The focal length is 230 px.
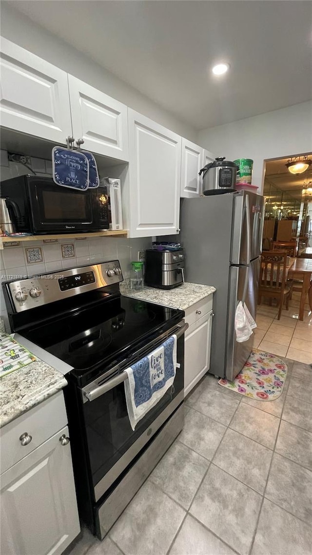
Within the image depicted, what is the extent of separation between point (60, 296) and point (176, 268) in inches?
36.5

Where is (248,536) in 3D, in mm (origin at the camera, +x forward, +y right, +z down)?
(1064, 428, 1200)

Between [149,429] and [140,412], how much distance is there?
267 millimetres

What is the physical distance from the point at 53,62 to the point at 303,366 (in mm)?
3128

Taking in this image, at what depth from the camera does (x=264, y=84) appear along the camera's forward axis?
177 centimetres

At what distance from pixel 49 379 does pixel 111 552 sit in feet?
2.93

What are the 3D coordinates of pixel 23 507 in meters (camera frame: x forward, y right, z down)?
(0.76, -0.44, 0.76)

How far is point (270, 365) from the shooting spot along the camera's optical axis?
231 centimetres

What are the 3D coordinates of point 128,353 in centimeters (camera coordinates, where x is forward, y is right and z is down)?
(103, -12, 34)

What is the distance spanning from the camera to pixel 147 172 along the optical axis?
1522 millimetres

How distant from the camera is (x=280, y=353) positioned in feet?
8.29

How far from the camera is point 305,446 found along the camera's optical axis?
1.48 meters

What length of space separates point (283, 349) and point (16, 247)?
2755mm

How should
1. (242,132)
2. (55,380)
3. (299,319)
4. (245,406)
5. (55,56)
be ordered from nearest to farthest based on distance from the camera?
1. (55,380)
2. (55,56)
3. (245,406)
4. (242,132)
5. (299,319)

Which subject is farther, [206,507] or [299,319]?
[299,319]

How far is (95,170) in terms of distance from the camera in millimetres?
1208

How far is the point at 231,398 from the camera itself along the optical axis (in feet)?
6.22

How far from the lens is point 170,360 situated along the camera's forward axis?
125 centimetres

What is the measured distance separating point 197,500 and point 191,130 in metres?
3.10

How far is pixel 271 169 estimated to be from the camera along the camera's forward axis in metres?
3.90

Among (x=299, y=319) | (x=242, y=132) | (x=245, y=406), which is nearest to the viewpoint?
(x=245, y=406)

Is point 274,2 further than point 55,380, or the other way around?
point 274,2

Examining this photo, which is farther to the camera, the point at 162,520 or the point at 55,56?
the point at 55,56
